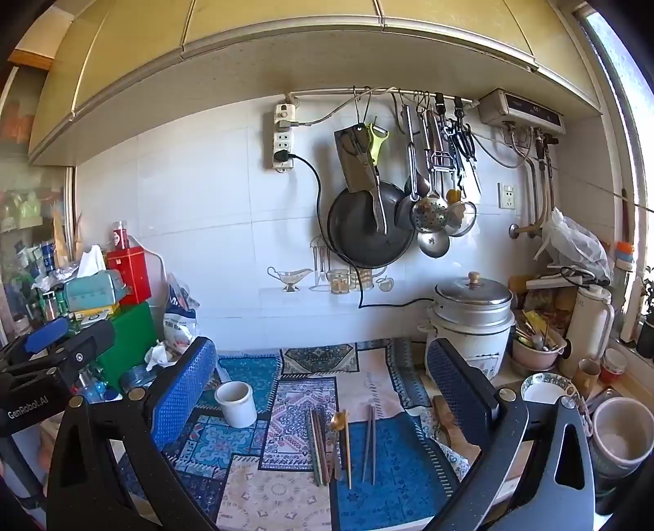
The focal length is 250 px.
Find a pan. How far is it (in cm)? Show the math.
Location: (352, 233)
Edges: (361, 191), (378, 267)
Span in the image = √((378 − 361)² + (267 − 191)²) = 78 px
Real span ≈ 20.4 cm
Distance = focal length × real span ÷ span in the image = 250 × 20.4 ÷ 78 = 65.4 cm
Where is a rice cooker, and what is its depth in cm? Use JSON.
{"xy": [471, 312], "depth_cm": 50.5}
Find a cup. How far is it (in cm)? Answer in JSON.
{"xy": [230, 400], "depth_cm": 52.2}
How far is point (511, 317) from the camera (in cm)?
50.3
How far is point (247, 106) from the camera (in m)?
0.612
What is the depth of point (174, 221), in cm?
69.6
